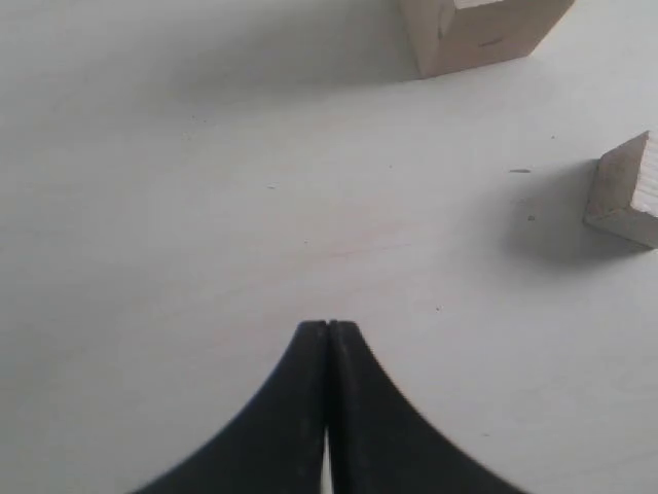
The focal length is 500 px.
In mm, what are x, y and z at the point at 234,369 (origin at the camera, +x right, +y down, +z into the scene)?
(-56, 88, 306)

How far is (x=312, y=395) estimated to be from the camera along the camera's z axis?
8.4cm

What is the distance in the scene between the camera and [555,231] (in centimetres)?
32.9

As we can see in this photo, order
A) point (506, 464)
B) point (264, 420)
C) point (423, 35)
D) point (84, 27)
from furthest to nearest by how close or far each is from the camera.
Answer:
point (84, 27), point (423, 35), point (506, 464), point (264, 420)

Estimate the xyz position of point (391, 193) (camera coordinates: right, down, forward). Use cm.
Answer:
(4.2, -2.0, 33.1)

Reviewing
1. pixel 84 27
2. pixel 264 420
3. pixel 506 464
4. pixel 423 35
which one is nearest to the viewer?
pixel 264 420

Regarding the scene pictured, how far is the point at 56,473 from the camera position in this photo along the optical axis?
29.2 cm

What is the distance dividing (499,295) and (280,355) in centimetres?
14.2

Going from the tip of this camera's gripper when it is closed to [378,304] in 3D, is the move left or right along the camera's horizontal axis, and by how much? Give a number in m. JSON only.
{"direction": "right", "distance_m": 0.030}

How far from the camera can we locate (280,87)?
34.3 centimetres

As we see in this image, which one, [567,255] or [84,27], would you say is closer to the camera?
[567,255]

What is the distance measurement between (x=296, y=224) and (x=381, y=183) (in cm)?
6.2

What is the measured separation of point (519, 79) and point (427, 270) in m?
0.148

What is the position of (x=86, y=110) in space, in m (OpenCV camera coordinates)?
(-0.159, -0.075, 0.336)

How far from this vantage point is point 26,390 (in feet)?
0.987

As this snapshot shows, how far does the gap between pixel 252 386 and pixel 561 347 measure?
191mm

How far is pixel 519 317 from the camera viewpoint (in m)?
0.317

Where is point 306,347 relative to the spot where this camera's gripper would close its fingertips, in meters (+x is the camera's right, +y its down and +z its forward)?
(-0.006, -0.008, -0.020)

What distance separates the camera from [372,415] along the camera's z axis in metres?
0.078

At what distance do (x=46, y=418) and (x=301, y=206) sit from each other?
0.195m

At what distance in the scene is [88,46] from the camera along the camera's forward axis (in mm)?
346

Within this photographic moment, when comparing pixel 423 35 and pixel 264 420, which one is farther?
pixel 423 35

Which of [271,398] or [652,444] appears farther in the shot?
[652,444]

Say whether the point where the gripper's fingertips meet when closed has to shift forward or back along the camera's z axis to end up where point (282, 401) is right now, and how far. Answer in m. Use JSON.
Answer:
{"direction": "back", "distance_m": 0.039}

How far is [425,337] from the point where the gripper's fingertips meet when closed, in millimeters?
206

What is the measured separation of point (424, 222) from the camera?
0.328 metres
